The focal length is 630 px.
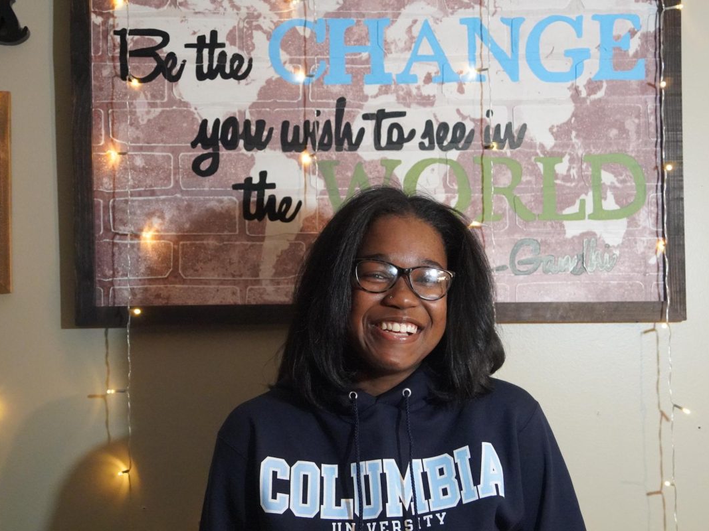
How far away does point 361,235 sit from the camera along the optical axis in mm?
1018

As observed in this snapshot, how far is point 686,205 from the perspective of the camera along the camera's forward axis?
137 cm

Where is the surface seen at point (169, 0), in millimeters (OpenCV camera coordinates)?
(-388, -555, 1317)

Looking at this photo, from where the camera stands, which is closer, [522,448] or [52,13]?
[522,448]

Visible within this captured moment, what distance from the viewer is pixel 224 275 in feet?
4.32

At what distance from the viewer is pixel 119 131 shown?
1314mm

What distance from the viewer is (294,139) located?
4.35 feet

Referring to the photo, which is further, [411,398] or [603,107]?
[603,107]

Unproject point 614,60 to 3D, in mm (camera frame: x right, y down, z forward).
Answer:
(547, -431, 1343)

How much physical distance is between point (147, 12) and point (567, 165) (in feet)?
3.07

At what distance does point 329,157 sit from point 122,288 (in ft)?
1.67

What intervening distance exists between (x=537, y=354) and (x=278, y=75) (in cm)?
81

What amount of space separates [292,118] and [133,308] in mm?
514

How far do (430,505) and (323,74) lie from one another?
87cm

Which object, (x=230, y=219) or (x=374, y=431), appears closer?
(x=374, y=431)

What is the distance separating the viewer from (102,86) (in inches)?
51.6

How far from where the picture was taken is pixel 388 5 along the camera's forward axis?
1.33 metres

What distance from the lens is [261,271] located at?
1.32m

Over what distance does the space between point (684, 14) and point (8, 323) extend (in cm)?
158

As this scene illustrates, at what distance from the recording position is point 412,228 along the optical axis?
3.35 feet

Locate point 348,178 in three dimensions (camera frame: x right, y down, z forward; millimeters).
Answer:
(-13, -182, 1327)
